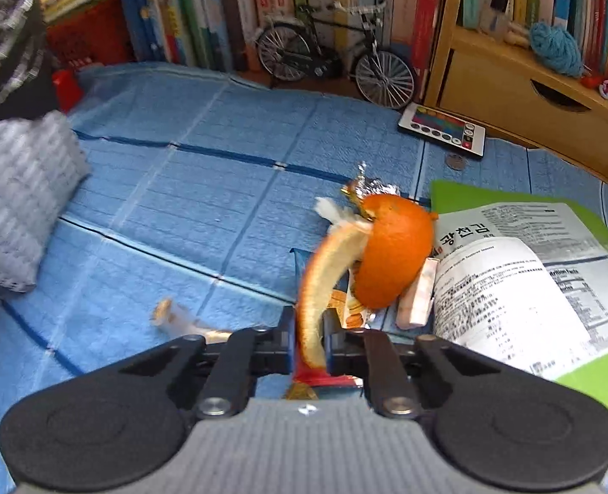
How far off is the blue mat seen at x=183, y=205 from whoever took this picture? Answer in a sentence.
In this image, the depth of the blue mat seen at x=183, y=205 is roughly 0.237 meters.

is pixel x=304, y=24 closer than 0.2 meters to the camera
Nope.

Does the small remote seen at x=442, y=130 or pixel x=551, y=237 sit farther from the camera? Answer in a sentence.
Of the small remote seen at x=442, y=130 and pixel x=551, y=237, the camera is farther from the small remote seen at x=442, y=130.

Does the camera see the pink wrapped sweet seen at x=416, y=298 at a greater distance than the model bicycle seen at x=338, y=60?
Nope.

